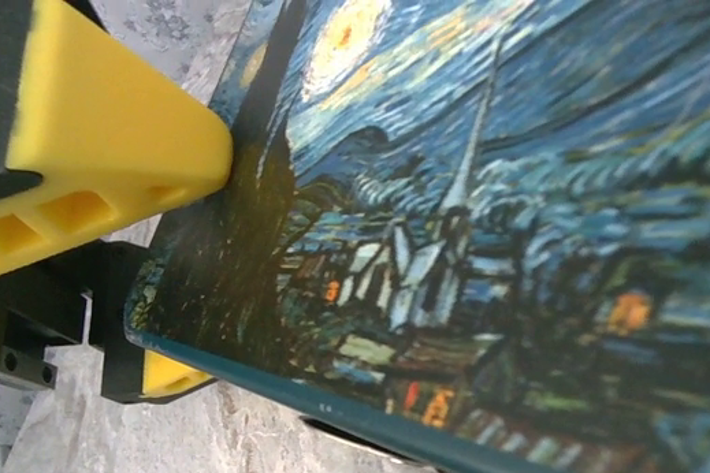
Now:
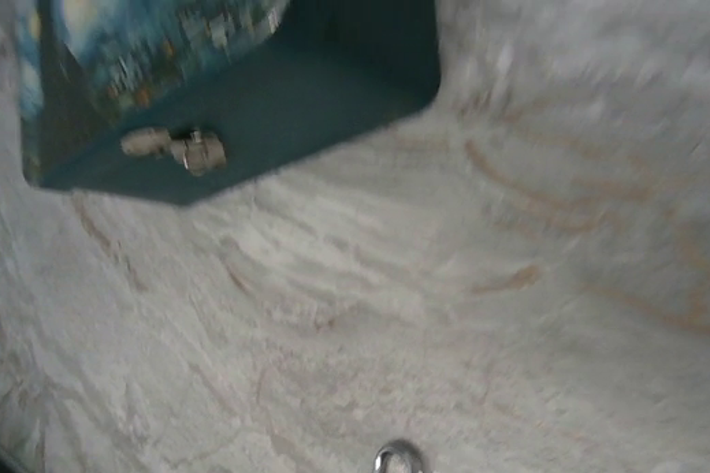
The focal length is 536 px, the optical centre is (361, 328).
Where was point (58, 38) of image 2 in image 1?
[273, 104]
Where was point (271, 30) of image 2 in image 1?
out of view
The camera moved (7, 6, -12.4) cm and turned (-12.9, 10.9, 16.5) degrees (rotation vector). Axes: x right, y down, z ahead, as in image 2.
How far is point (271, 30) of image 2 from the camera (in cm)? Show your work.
Same point in image 1: out of view, so can't triangulate
Estimated depth ≈ 13.3 cm
